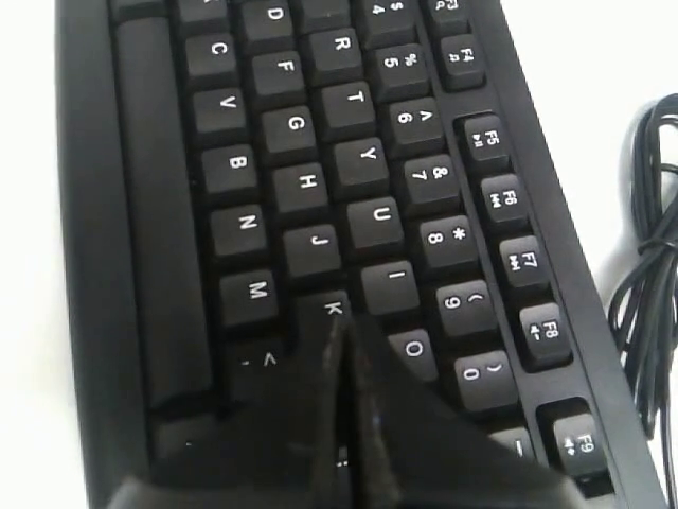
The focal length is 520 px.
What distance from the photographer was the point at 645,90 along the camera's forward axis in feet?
0.65

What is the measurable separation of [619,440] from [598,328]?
29 millimetres

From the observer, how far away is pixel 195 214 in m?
0.15

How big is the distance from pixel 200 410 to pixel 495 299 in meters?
0.09

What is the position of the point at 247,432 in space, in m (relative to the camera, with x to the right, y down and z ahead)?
(-0.012, 0.026, 0.068)

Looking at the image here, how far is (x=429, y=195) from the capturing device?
15.2 cm

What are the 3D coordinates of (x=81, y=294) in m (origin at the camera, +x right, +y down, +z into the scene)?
(-0.072, 0.017, 0.147)

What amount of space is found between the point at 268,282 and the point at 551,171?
9.1cm

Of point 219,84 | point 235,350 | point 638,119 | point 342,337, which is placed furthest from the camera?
point 638,119

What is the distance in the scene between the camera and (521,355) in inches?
5.61

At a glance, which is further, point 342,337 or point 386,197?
point 386,197

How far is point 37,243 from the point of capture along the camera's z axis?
16.1 cm

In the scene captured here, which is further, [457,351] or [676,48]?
[676,48]

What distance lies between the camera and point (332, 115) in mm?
159

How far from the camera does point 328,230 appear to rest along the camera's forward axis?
0.488 ft

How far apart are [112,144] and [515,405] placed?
136 millimetres

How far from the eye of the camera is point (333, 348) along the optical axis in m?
0.10

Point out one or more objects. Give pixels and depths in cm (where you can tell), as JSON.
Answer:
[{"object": "keyboard", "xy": [285, 127], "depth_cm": 15.7}, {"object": "cable", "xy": [647, 285]}]
